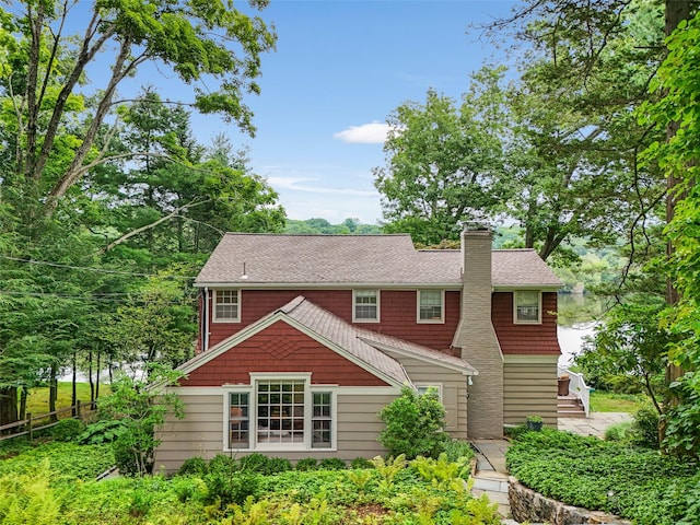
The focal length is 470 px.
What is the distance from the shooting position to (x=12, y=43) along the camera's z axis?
17.3 m

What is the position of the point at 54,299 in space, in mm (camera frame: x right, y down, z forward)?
(-9172, 1136, 14648)

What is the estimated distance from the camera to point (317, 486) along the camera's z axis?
7.02 metres

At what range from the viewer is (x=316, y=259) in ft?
56.5

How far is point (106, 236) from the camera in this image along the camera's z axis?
23.8 metres

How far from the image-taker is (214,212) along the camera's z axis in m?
26.0

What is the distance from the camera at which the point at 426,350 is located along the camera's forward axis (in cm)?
1509

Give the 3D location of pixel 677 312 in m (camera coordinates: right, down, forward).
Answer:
(4.20, 0.64, 6.06)

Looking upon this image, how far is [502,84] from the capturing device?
26422 mm

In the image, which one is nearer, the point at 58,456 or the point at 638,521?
the point at 638,521

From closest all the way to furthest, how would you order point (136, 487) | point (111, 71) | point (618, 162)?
point (136, 487) → point (618, 162) → point (111, 71)

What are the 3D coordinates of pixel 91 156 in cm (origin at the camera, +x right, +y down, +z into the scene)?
(-1194, -487, 2181)

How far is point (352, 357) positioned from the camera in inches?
440

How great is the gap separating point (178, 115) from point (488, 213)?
1789 cm

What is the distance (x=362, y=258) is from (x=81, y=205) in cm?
1306

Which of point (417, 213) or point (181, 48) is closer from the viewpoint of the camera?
point (181, 48)

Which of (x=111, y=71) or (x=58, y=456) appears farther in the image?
(x=111, y=71)

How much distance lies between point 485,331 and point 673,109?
10.4m

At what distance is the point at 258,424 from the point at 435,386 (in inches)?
211

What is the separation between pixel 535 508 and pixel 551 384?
31.3 feet

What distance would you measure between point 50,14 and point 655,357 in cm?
1990

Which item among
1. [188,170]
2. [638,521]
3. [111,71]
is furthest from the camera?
[188,170]

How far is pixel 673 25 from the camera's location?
7.36 metres
